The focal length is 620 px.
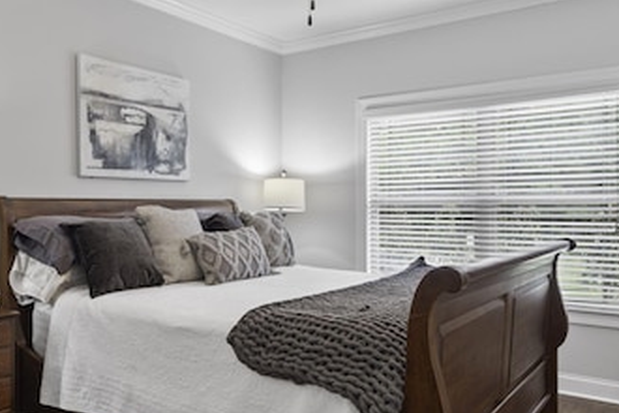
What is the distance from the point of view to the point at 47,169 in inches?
134

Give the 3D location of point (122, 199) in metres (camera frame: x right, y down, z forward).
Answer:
(-1.19, -0.04, 3.83)

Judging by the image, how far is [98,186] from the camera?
3727mm

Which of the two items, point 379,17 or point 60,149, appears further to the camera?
point 379,17

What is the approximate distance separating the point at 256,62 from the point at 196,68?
0.80 meters

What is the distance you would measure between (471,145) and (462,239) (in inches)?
27.0

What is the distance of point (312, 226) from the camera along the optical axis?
211 inches

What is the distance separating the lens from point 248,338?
7.40ft

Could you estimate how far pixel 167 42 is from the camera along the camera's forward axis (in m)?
4.25

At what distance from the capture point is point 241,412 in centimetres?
224

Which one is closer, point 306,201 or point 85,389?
point 85,389

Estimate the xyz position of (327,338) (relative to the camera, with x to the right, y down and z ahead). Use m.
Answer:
(0.05, 0.44, 2.12)

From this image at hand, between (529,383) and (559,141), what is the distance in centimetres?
187

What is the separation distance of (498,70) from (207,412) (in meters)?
3.26

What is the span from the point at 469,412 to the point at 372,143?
3.06 meters

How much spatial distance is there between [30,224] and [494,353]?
224cm

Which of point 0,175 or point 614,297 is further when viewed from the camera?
point 614,297

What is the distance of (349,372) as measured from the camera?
200 centimetres

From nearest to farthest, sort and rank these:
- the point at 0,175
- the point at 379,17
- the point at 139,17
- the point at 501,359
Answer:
the point at 501,359
the point at 0,175
the point at 139,17
the point at 379,17

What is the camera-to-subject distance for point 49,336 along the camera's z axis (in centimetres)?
291

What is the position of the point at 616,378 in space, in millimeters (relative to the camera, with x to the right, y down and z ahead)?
(1866, 1052, 4214)

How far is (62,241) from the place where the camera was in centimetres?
299

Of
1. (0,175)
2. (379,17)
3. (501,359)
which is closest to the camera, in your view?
(501,359)
